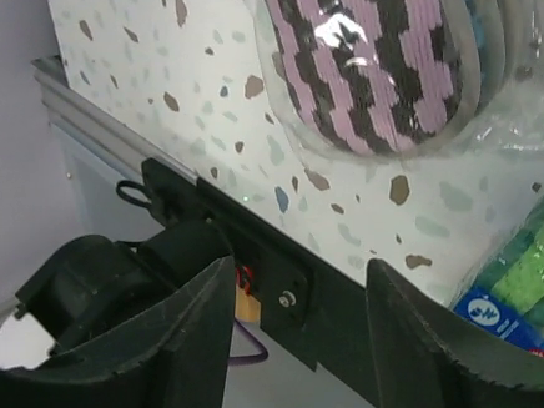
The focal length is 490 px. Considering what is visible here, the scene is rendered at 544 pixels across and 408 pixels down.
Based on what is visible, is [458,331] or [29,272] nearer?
[458,331]

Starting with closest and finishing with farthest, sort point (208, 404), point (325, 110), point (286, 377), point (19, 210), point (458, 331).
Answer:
1. point (458, 331)
2. point (208, 404)
3. point (325, 110)
4. point (286, 377)
5. point (19, 210)

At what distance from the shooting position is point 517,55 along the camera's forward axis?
0.194 meters

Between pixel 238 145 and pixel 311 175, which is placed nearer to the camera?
pixel 311 175

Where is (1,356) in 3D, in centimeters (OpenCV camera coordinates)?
(-17.4, 9.9, 32.5)

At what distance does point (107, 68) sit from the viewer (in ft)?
1.443

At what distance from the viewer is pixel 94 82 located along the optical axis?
0.473 m

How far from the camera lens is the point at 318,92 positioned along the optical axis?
202mm

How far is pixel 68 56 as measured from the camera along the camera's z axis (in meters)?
0.485

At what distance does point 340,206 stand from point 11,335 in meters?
0.231

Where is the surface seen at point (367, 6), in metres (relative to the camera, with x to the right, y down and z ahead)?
(0.033, -0.069, 0.169)

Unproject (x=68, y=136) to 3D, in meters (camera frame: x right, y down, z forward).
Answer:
(-0.227, -0.075, 0.561)

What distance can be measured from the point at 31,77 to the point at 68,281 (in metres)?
0.311

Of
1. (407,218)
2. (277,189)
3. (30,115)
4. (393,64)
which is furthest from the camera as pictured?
(30,115)

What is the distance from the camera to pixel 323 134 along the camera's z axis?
213mm

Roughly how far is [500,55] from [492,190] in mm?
78

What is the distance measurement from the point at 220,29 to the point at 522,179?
202mm

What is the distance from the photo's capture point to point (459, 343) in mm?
81

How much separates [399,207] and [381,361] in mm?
166

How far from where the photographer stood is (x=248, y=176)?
368mm

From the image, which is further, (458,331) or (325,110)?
(325,110)

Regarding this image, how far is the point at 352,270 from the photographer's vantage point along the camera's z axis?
13.14 inches

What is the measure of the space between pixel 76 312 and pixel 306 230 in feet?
0.525
